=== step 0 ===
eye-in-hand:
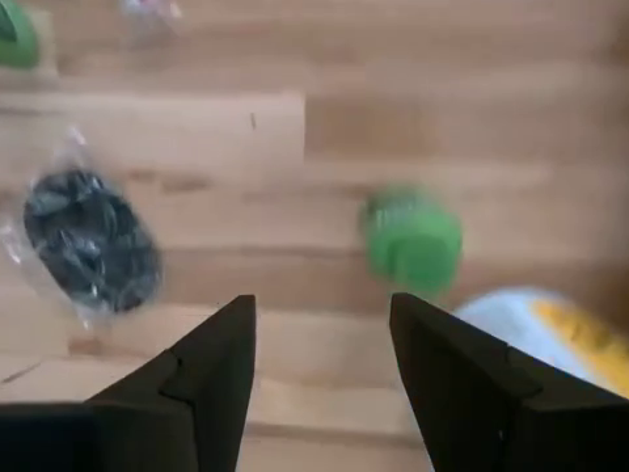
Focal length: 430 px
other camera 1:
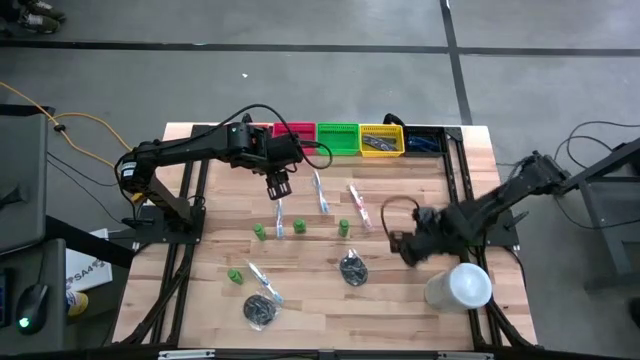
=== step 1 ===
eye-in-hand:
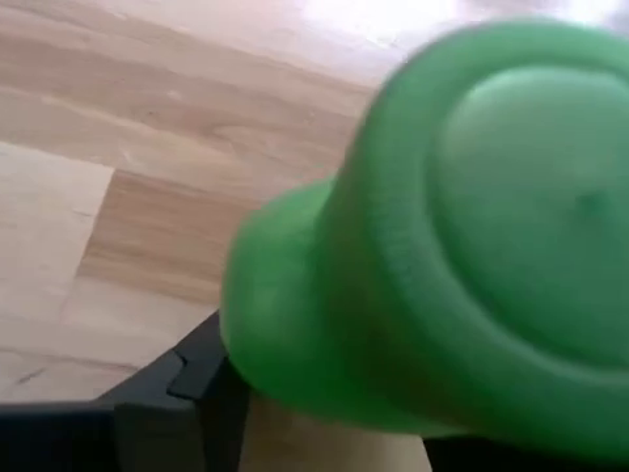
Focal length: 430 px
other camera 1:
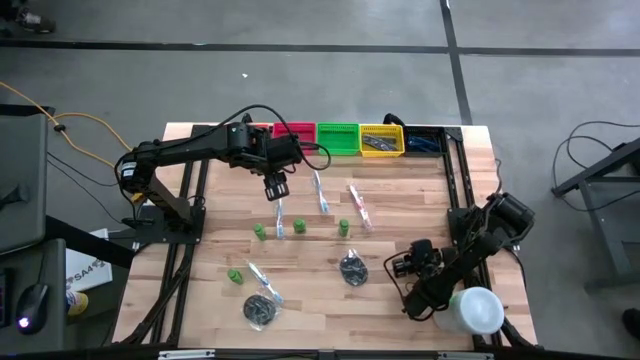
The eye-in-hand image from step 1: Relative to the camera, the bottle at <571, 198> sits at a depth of 1.9 inches.
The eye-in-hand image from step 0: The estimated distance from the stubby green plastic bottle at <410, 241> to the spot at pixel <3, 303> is 11.5 inches.
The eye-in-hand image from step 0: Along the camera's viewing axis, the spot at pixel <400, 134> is 9.2 inches out.
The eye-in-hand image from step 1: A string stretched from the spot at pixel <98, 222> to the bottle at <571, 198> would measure 3.9 inches.
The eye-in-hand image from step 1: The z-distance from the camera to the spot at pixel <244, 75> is 4.8 inches.
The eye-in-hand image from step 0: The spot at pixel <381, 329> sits 10.6 inches from the camera.
